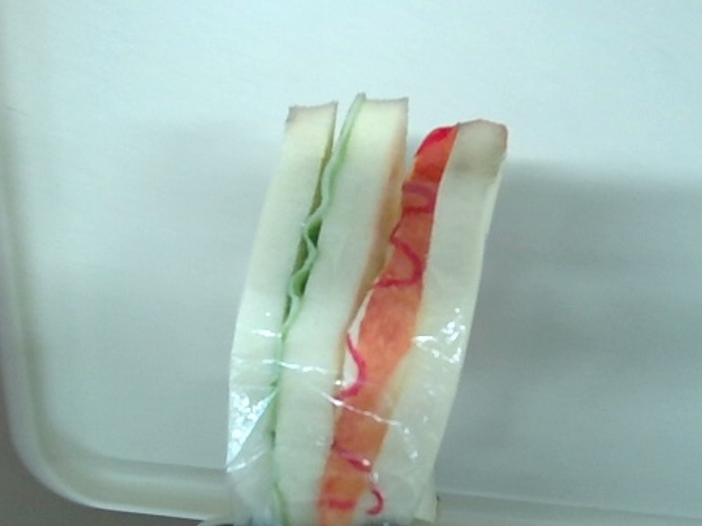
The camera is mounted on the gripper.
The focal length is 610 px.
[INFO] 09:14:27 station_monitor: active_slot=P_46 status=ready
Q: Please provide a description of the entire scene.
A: A sandwich with pale bread, a green layer and an orange-red filling stands out against a plain, pale surface with a raised, rounded edge. Its lower part is covered in shiny, transparent plastic. A soft shadow falls on the surface to the right.
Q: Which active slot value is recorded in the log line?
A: The recorded active slot is P_46.
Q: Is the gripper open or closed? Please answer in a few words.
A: The gripper cannot be clearly seen.
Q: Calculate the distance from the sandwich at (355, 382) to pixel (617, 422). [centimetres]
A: around 17.2 cm
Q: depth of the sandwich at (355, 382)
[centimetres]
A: around 10.3 cm
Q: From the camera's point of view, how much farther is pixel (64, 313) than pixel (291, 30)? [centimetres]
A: around 4.0 cm
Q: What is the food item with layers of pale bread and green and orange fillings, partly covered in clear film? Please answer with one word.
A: Sandwich
